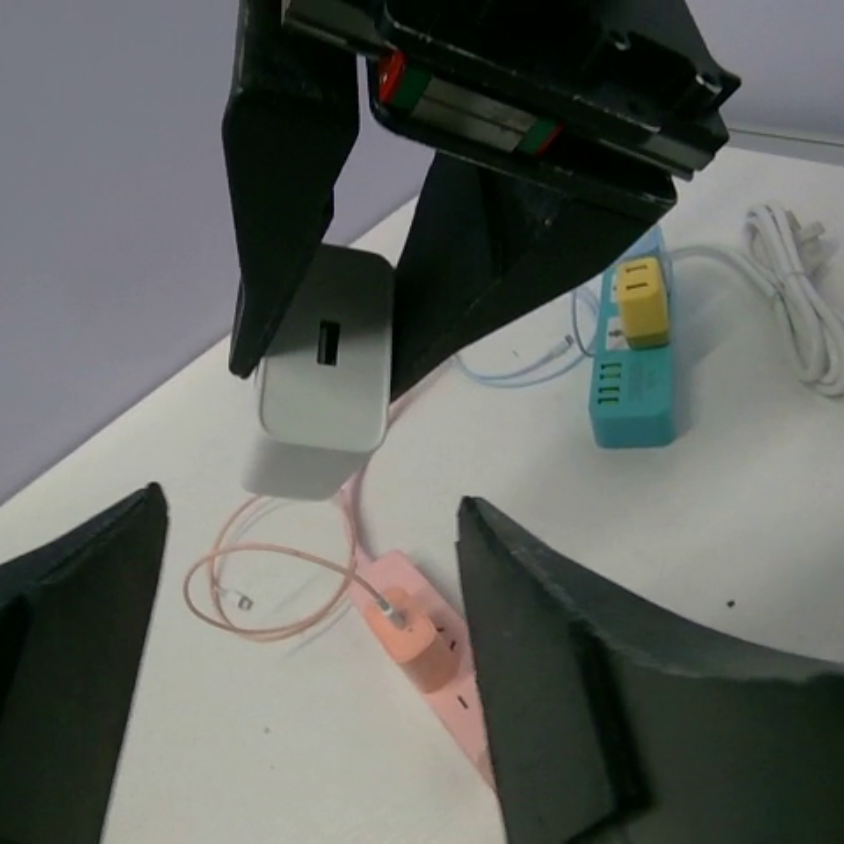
Operator: Is it false that the teal USB charger sits right of the photo's centre?
Robot: no
Operator: If x runs from the photo's left edge rightward, is the brown two-pin plug located at (417, 649)'s x minus the teal USB charger's x positive?
Robot: no
Operator: Suppose the teal USB charger and the white plug located at (324, 378) were aligned directly in front of the lens, one behind the other. Which would hide the other, the white plug located at (324, 378) or the teal USB charger?
Robot: the white plug
Operator: Would an on-camera flash light the white plug located at (324, 378) less strongly than the teal USB charger?
Robot: no
